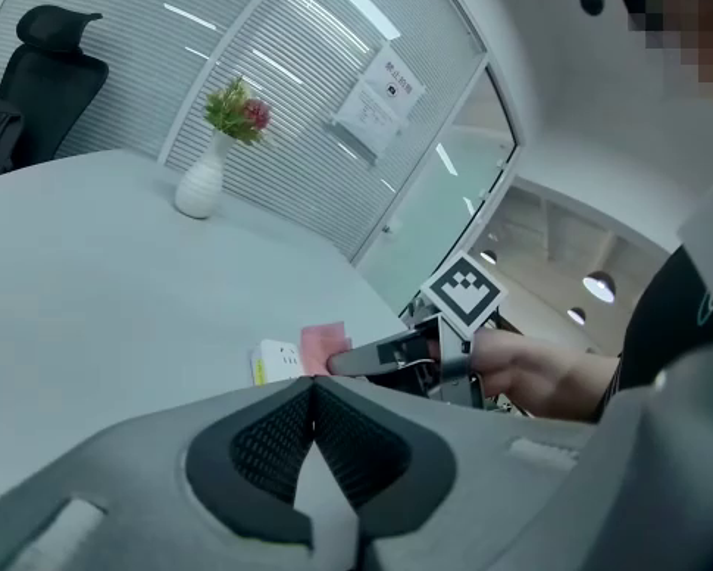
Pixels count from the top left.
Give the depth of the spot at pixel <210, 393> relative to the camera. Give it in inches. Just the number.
6.6
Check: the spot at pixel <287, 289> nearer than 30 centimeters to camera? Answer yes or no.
no
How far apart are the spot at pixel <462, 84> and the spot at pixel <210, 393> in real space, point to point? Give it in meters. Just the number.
1.827
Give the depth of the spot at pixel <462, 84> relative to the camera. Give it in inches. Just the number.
41.7
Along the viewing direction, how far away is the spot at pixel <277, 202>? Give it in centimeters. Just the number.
93.7
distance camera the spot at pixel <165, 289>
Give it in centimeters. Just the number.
21.8
